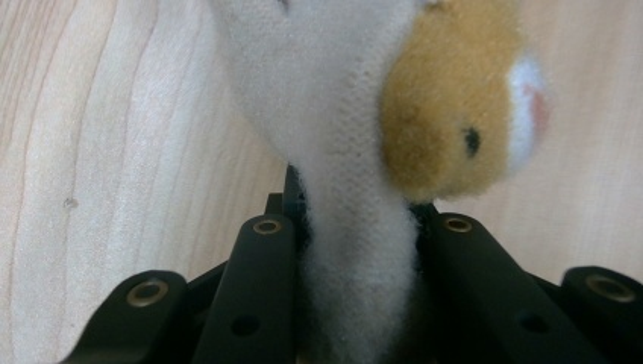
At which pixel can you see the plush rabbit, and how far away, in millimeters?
(357, 251), 73 millimeters

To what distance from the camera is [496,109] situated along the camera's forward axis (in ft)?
0.219

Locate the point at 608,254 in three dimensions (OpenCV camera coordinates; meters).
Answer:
(0.115, 0.029, 0.129)

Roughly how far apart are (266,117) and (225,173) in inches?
1.26

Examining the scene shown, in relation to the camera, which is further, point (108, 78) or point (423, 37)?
point (108, 78)

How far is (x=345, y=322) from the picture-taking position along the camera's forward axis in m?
0.072

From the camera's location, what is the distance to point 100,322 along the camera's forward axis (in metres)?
0.053

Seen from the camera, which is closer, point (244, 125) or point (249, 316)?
point (249, 316)

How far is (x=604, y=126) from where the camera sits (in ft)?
0.430

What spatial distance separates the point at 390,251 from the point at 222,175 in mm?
68

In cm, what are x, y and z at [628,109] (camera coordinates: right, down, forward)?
(12.5, -2.9, 13.2)

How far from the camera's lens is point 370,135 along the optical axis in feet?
0.233

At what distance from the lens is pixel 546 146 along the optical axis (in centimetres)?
12.8

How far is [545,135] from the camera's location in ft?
0.421

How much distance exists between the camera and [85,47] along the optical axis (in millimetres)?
114

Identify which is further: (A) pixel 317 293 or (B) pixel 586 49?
(B) pixel 586 49

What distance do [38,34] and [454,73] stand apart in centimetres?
13.6

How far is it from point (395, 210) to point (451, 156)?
17 millimetres
